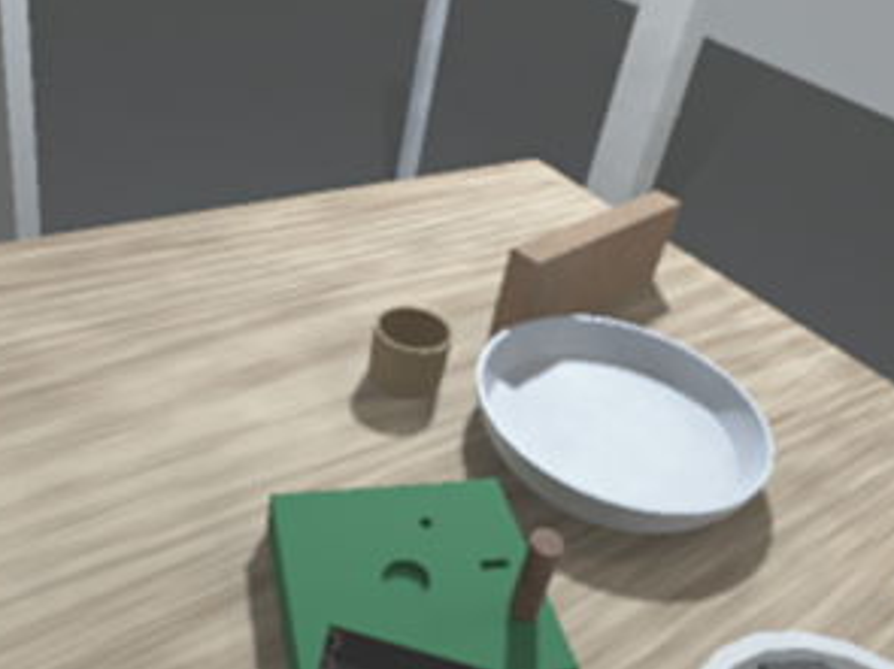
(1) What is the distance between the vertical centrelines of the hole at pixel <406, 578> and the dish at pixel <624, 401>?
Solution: approx. 144 millimeters
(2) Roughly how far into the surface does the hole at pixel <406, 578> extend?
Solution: approx. 4 millimeters
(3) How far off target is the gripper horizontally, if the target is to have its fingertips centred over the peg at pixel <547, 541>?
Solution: approx. 134 millimeters
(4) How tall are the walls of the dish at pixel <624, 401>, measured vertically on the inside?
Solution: approx. 17 millimeters
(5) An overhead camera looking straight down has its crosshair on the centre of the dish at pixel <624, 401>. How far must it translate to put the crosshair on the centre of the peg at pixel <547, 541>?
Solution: approx. 129 millimeters
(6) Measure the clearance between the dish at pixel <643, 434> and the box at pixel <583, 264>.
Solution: approx. 5 millimeters
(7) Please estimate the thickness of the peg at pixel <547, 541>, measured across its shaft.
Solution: approx. 11 millimeters
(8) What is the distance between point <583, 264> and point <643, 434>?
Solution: approx. 100 millimeters
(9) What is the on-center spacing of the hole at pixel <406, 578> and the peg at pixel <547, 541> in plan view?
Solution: approx. 40 millimeters
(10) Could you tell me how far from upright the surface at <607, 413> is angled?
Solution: approx. 90 degrees
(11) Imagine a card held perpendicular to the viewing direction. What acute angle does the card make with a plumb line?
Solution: approx. 34 degrees
